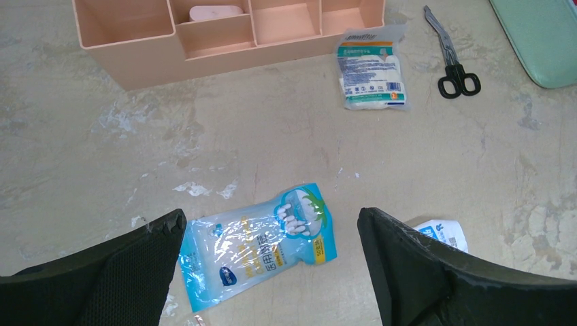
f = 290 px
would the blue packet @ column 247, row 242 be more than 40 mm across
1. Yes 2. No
1. Yes
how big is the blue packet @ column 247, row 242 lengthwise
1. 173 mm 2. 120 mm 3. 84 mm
1. 173 mm
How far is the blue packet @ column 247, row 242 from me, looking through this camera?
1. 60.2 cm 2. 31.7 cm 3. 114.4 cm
2. 31.7 cm
